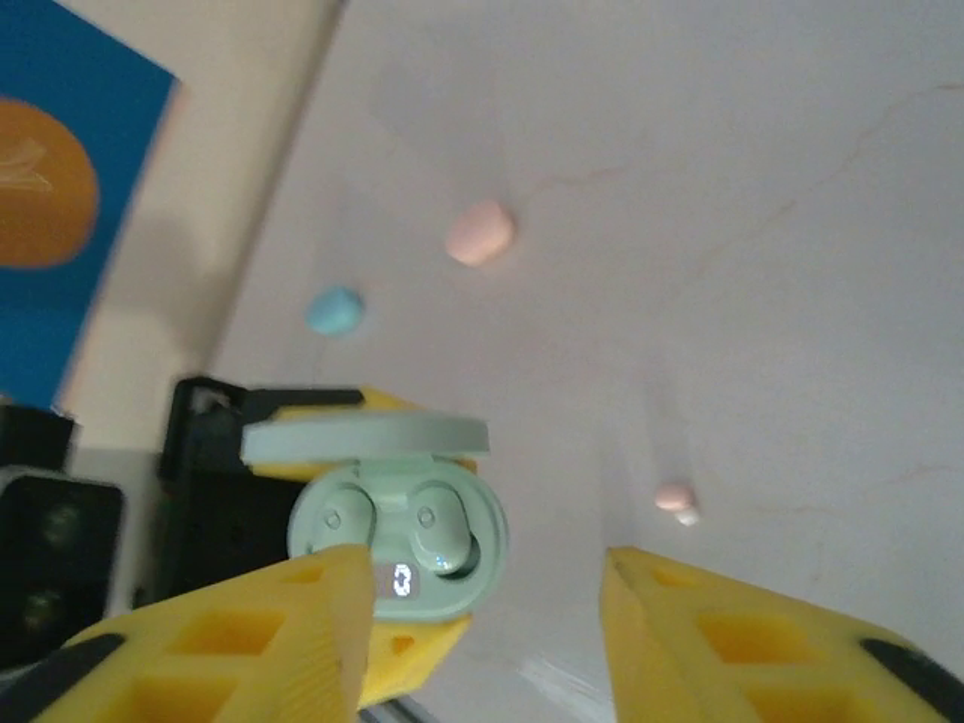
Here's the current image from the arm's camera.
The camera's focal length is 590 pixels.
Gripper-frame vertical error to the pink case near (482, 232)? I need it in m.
0.05 meters down

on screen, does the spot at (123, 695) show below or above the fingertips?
below

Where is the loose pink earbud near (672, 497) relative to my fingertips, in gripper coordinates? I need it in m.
0.11 meters right, 0.16 meters down, 0.21 meters forward

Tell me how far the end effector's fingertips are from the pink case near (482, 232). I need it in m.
0.40 meters

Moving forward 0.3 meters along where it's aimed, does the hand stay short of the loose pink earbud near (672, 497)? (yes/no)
no

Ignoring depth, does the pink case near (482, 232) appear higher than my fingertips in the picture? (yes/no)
yes

